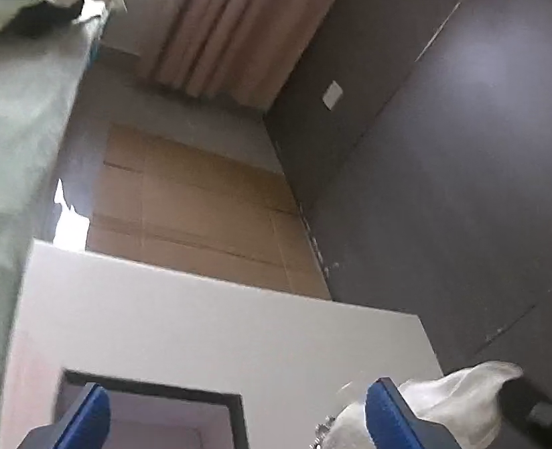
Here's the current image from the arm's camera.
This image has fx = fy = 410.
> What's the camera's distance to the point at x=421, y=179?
39.9 inches
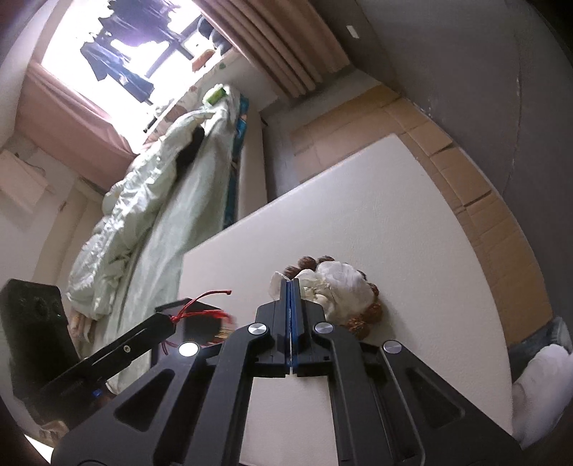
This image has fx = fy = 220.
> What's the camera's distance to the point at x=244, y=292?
11.1 inches
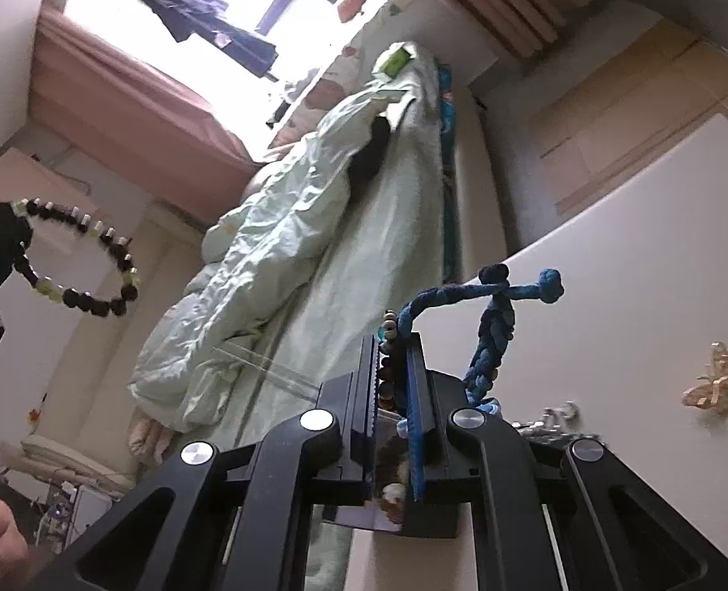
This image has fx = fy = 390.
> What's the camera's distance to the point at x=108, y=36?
63.5 inches
